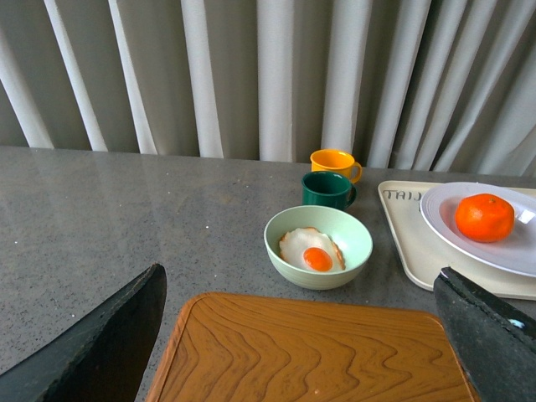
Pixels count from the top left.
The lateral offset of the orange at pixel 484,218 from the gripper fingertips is 28.6 cm right.
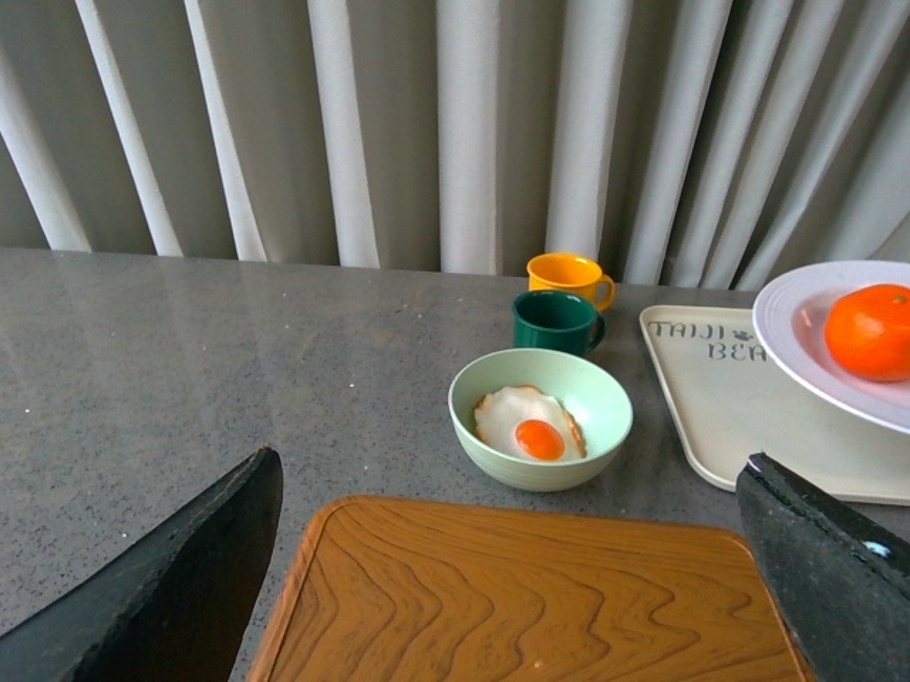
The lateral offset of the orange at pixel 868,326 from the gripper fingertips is 28.0 cm right.
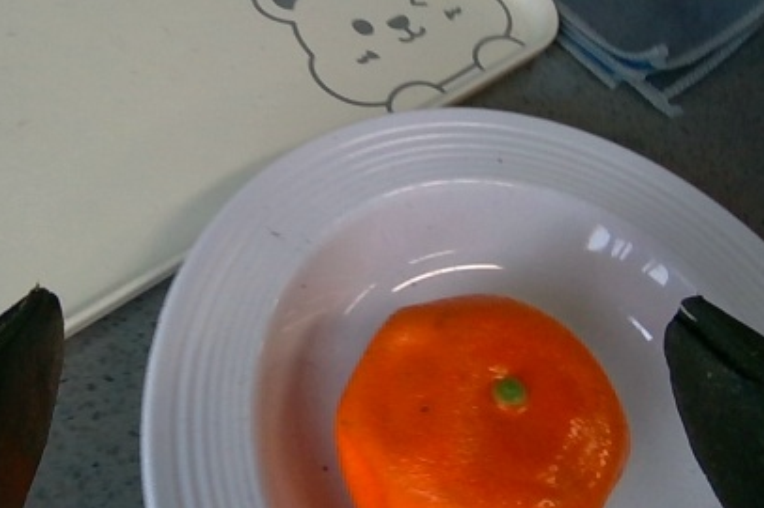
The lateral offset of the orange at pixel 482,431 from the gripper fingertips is 3.6 cm right.
